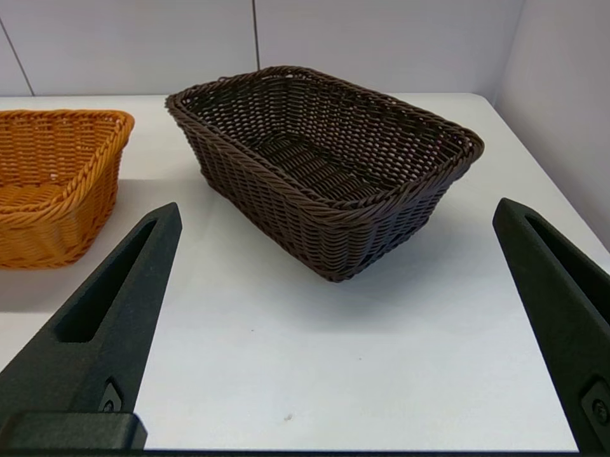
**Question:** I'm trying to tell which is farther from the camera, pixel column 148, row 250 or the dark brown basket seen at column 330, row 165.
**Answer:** dark brown basket seen at column 330, row 165

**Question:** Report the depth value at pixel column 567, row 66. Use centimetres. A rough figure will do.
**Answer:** 49

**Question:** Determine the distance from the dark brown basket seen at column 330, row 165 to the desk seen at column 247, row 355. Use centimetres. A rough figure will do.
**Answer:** 26

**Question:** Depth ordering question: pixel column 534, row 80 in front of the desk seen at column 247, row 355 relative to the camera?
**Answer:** no

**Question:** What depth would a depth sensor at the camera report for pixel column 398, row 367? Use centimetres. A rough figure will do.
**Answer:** 29

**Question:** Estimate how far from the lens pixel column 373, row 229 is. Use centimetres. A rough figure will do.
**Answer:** 31

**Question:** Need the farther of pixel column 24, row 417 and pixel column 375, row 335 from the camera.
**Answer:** pixel column 375, row 335

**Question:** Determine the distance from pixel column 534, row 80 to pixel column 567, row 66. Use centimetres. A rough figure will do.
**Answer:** 7

